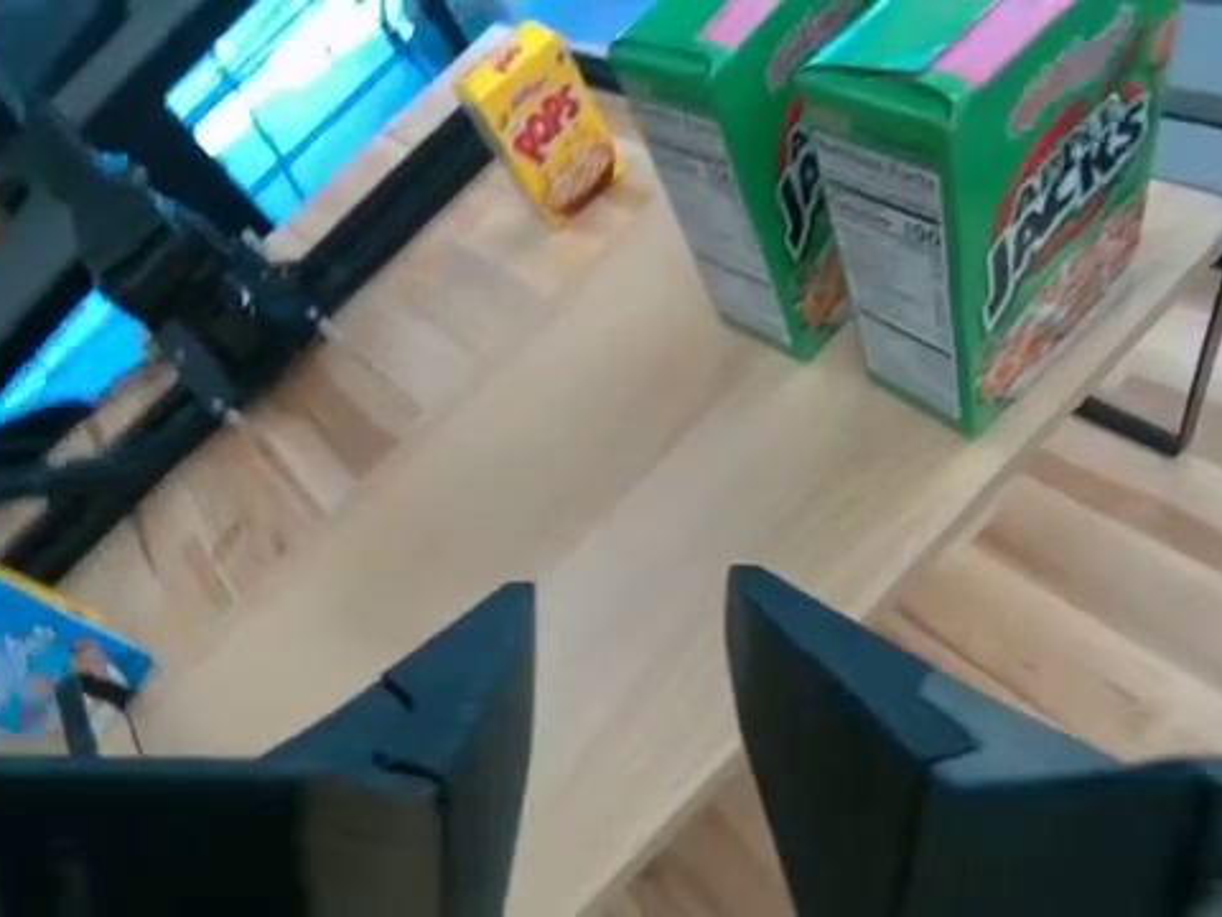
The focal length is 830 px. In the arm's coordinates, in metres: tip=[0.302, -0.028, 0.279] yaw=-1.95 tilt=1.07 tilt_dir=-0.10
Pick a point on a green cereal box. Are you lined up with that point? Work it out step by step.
Green cereal box: at (983, 100)
Going straight down, the gripper lands at: (914, 911)
Gap right in the picture ≈ 0.073 m
Gap up in the picture ≈ 0.106 m
Picture right, in the arm's axes = (cos(yaw), sin(yaw)) = (cos(-1.95), sin(-1.95)) = (-0.370, -0.929)
Picture up, in the arm's axes = (-sin(yaw), cos(yaw)) = (0.929, -0.370)
Move = gap right * picture right + gap up * picture up = 0.073 * (-0.370, -0.929) + 0.106 * (0.929, -0.370) = (0.071, -0.107) m
New position = tip + move = (0.302, -0.028) + (0.071, -0.107) = (0.373, -0.135) m
Distance to move = sqrt(0.071^2 + (-0.107)^2) = 0.128 m
Lined up (within 0.02 m)? 0.128 >= 0.02, so no
